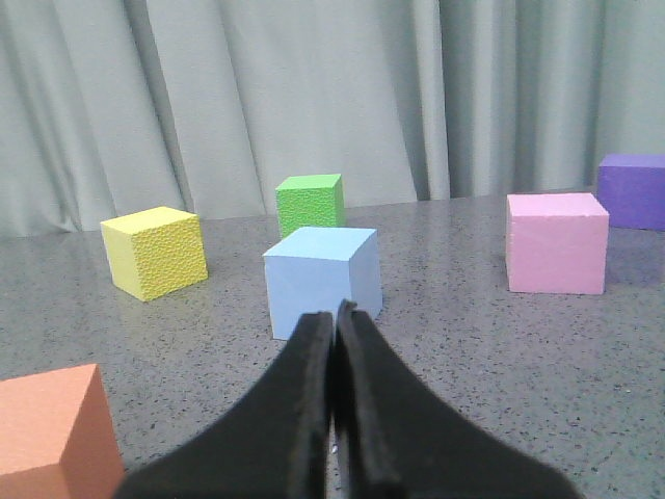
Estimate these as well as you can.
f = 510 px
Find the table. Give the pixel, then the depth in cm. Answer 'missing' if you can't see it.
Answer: (468, 355), 30 centimetres
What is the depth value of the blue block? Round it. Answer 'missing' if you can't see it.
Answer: 32 centimetres
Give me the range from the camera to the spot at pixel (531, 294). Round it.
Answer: 37 centimetres
